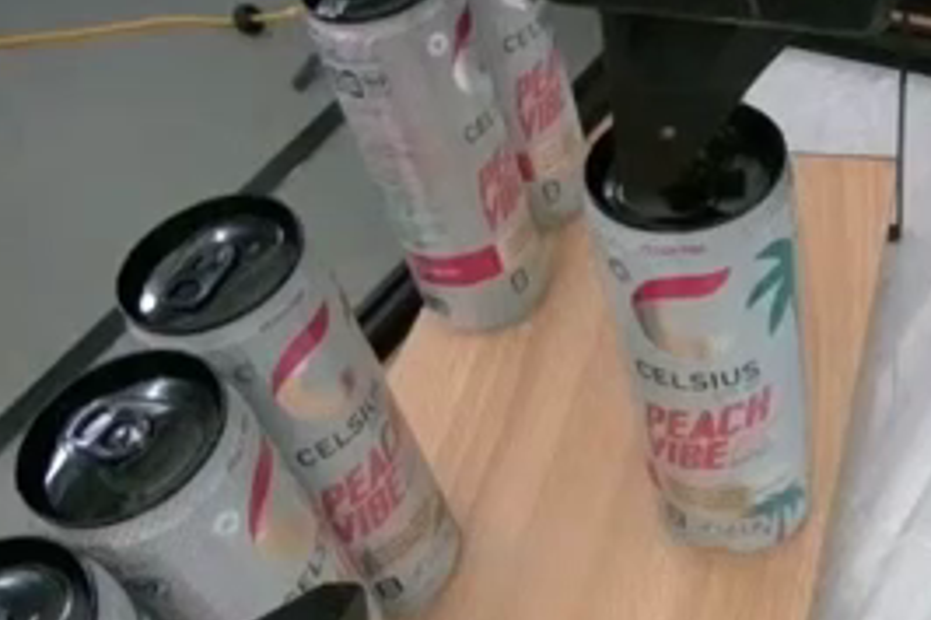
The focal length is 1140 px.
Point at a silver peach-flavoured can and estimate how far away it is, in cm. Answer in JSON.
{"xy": [701, 239], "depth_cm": 29.1}
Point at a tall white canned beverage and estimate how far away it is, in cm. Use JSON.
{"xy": [148, 471], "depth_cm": 26.9}
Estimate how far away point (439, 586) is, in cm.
41.6
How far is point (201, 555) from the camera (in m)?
0.275
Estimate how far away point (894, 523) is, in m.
0.451
